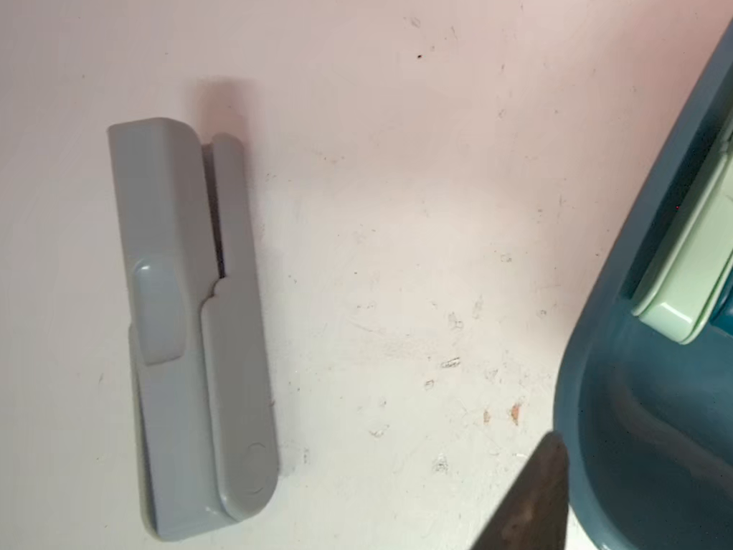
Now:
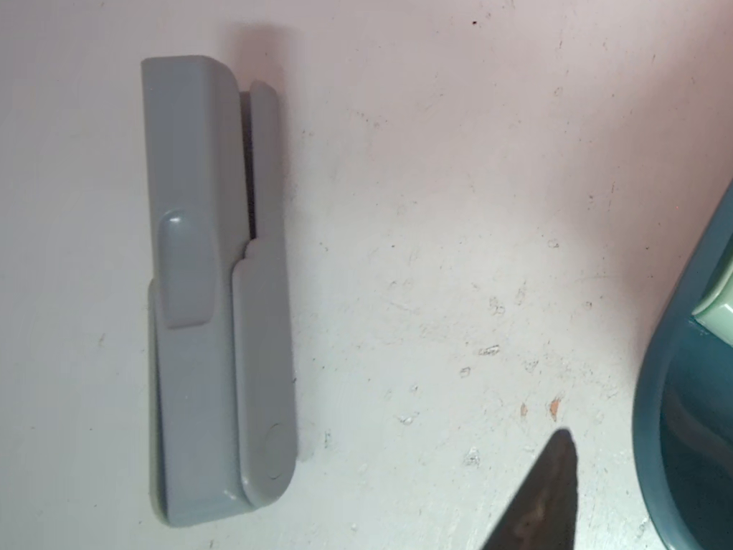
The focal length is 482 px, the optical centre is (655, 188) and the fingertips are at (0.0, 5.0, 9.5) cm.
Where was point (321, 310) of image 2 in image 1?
[295, 337]
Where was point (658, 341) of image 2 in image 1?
[575, 342]
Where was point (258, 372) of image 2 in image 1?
[232, 398]
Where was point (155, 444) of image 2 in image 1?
[143, 468]
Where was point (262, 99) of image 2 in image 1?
[225, 149]
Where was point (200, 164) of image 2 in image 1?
[164, 216]
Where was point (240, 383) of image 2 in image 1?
[213, 410]
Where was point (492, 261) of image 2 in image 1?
[448, 279]
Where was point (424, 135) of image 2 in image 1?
[378, 167]
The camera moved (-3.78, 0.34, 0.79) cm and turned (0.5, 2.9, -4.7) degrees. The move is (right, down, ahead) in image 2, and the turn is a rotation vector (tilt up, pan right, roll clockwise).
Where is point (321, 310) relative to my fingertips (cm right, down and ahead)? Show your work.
Same point in image 1: (295, 337)
Lens distortion: small
Without the rotation = (295, 337) rotated by (-0.5, -2.9, 4.7) degrees = (243, 316)
Shift in x = 243 − 321 = -78 px
Pixels from centre = 243 − 655 = -412 px
Depth = (focal length × move right − pixels from centre × move ahead) / shift = (482 × (-3.78) − (-412) × 0.79) / (-78) = (-1821.96 − (-325.48)) / (-78) = -1496.48 / (-78) = 19.2 cm
Right of the camera ≈ -13.3 cm
Down from the camera ≈ 4.6 cm
Offset = (right, down, depth) − fingertips = (-13.3, 4.6, 19.2) − (0.0, 5.0, 9.5) = (-13.3, -0.4, 9.7) cm
Would the fingertips close on that exact spot? no
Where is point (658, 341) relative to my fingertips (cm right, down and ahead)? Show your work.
Same point in image 1: (575, 342)
Lens distortion: small
Without the rotation = (575, 342) rotated by (-0.5, -2.9, 4.7) degrees = (537, 340)
Shift in x = 537 − 658 = -121 px
Pixels from centre = 537 − 655 = -118 px
Depth = (focal length × move right − pixels from centre × move ahead) / shift = (482 × (-3.78) − (-118) × 0.79) / (-121) = (-1821.96 − (-93.22)) / (-121) = -1728.74 / (-121) = 14.3 cm
Right of the camera ≈ 0.1 cm
Down from the camera ≈ 4.3 cm
Offset = (right, down, depth) − fingertips = (0.1, 4.3, 14.3) − (0.0, 5.0, 9.5) = (0.1, -0.7, 4.8) cm
Would the fingertips close on that exact spot? no
